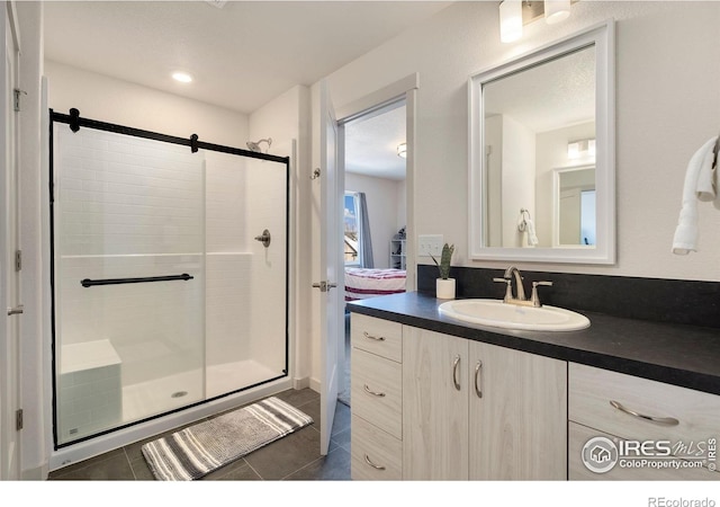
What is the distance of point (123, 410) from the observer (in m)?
2.00

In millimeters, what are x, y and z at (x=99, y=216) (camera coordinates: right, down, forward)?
(-1845, -259, 2303)

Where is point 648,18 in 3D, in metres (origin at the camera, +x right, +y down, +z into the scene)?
(1.04, -0.85, 1.17)

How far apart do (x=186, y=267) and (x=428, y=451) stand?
2.28 metres

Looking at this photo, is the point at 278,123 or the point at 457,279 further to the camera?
the point at 278,123

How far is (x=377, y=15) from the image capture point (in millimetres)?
1841

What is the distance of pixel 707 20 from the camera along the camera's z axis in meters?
1.08

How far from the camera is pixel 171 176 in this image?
259 centimetres

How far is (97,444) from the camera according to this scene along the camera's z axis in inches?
69.7

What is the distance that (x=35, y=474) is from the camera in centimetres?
152

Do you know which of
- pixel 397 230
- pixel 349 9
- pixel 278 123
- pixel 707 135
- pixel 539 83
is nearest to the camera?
pixel 707 135

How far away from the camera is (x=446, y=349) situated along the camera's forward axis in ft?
3.77

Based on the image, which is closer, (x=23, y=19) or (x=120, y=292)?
(x=23, y=19)

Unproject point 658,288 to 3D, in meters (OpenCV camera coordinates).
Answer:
(1.05, 0.12, 1.15)

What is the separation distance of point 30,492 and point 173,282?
193 cm

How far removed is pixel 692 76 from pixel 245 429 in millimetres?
2638

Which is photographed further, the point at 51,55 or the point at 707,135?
the point at 51,55

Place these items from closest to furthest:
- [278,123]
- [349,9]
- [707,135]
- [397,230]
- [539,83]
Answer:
[707,135] → [539,83] → [349,9] → [278,123] → [397,230]

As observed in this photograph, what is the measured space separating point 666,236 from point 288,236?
2.31m

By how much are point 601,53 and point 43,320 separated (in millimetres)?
2756

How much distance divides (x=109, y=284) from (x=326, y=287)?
5.64 ft

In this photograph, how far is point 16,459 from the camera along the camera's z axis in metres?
1.40

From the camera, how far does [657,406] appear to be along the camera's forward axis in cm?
76
